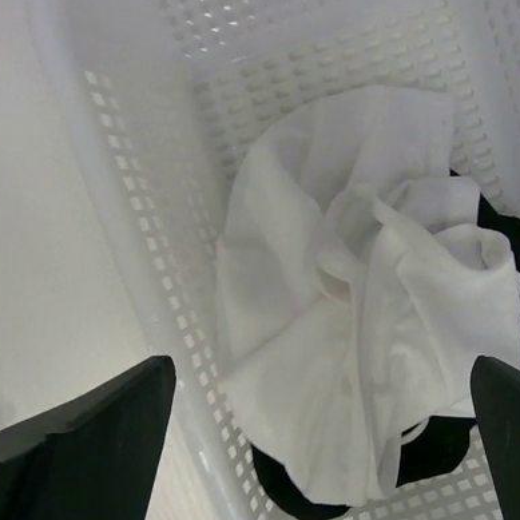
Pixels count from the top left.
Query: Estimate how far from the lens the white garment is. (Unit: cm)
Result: about 23.3 centimetres
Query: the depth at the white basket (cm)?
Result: about 30.5 centimetres
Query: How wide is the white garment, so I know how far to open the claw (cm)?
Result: about 15.5 centimetres
